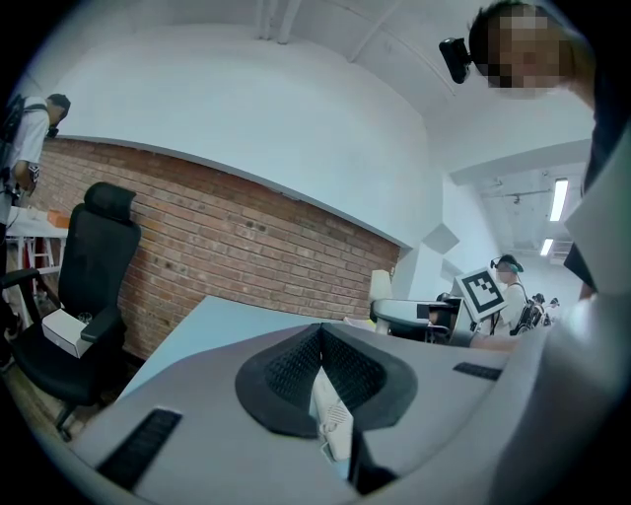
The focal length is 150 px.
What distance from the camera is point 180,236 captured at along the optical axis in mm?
640

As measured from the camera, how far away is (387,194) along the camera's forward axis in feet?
3.11

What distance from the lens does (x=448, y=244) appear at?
3.400 ft

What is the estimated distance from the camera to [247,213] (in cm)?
77.2

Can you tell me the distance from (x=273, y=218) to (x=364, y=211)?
1.786ft

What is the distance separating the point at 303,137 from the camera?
0.73 m

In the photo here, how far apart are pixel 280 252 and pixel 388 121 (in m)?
1.41

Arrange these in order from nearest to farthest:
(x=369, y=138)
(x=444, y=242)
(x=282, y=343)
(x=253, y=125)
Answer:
(x=282, y=343), (x=253, y=125), (x=369, y=138), (x=444, y=242)

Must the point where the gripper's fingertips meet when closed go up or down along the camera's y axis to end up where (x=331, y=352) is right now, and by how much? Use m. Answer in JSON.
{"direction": "down", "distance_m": 0.018}

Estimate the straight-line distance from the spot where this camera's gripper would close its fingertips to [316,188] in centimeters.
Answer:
76.5

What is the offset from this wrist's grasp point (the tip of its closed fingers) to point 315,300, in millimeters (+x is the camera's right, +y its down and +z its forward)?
(-20, 265, 819)

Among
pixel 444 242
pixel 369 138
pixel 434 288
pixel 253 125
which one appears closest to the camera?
pixel 253 125

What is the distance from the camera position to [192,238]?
667 millimetres

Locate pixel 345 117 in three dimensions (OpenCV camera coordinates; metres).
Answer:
(0.192, -0.927, 0.825)

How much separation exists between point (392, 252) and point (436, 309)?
1103 mm

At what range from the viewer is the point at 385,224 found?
94.1 centimetres

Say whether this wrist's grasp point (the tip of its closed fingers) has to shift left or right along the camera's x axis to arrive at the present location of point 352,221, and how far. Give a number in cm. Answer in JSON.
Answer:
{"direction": "right", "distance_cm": 21.1}

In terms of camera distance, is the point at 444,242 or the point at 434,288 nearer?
the point at 444,242

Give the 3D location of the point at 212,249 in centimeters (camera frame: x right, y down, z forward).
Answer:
(-57.1, -1.0, 70.9)

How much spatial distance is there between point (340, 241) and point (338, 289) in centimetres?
32.8

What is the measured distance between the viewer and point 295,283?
879mm

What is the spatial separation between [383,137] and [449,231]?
891 millimetres

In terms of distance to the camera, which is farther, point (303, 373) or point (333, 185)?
point (333, 185)

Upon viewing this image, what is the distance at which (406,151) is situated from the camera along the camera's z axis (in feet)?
3.42

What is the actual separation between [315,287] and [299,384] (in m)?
0.86

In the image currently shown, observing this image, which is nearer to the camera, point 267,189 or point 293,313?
point 267,189

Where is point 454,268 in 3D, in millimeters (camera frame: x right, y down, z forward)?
(1600, 212, 1389)
